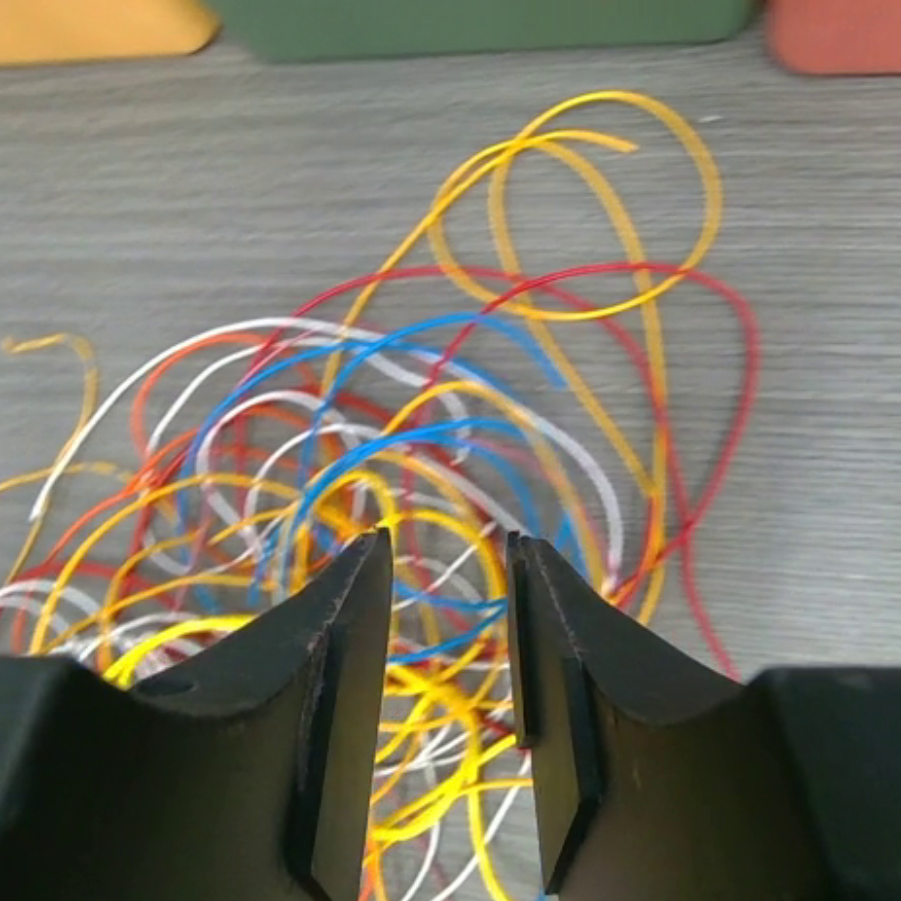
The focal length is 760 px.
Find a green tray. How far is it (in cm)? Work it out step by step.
Position in the image: (287, 30)
Edges: (226, 31), (736, 31)
Span in the image = 736 - 226 = 510 px
Real span: about 16.5 cm
Depth = focal length * real span / span in the image = 760 * 16.5 / 510 = 24.6 cm
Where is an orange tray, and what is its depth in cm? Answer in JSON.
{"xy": [818, 37], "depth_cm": 21.3}
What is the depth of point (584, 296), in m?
0.244
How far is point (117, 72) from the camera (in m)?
0.287
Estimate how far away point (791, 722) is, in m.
0.033
